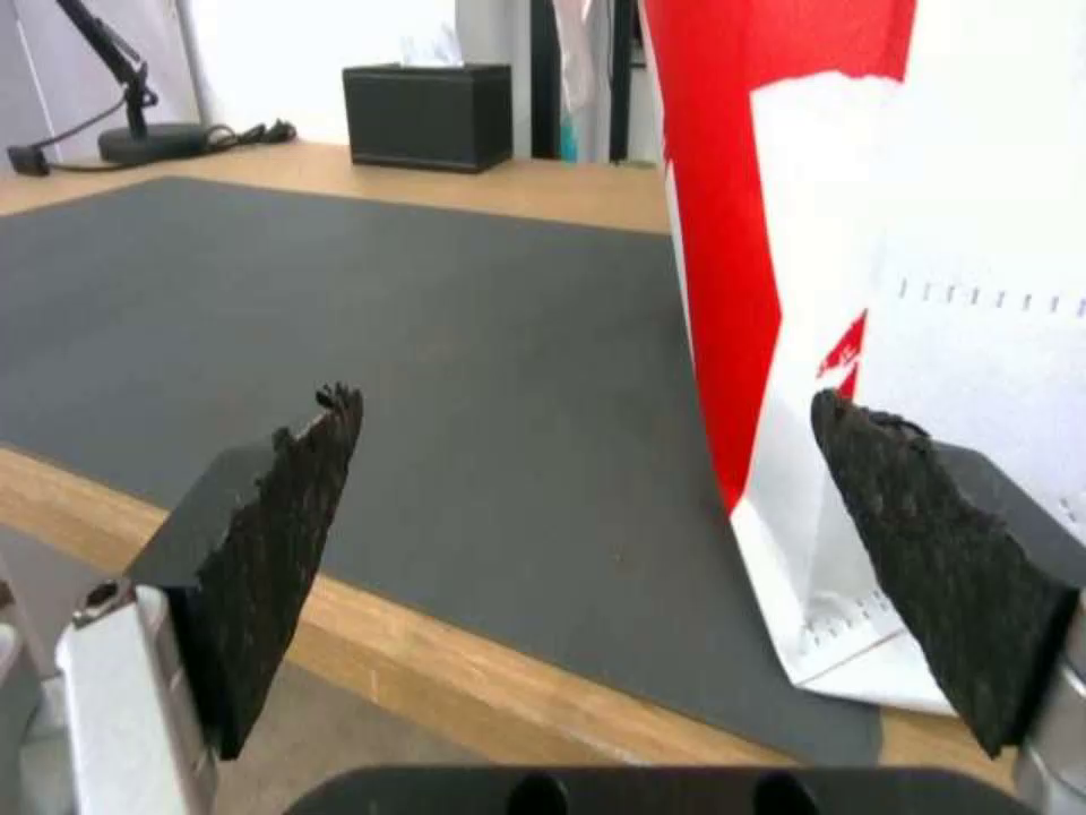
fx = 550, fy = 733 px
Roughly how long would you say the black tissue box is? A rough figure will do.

23 cm

